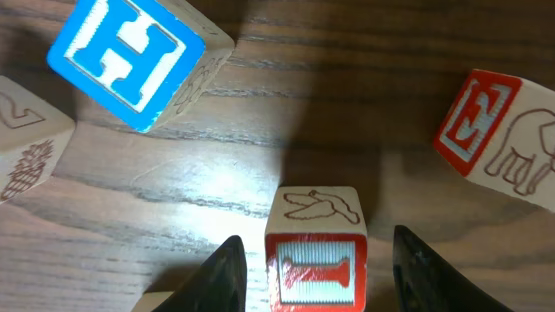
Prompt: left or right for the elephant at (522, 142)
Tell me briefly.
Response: Going by the photo, right.

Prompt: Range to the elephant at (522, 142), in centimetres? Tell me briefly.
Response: The elephant at (522, 142) sits about 8 centimeters away.

